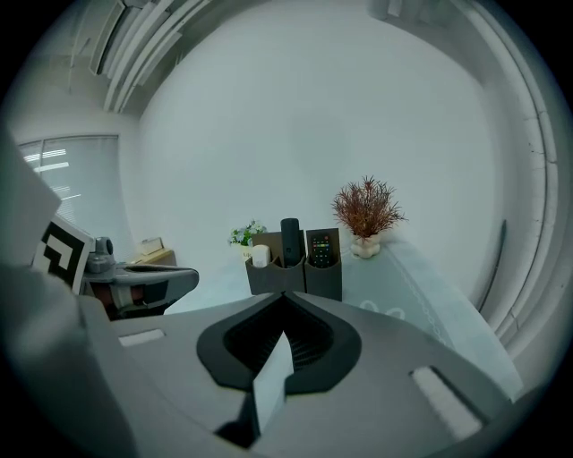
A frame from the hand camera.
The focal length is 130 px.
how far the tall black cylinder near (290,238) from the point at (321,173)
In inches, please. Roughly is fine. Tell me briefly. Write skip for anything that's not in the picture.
approx 13 inches

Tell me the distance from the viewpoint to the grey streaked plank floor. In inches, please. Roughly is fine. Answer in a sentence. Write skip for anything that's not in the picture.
skip

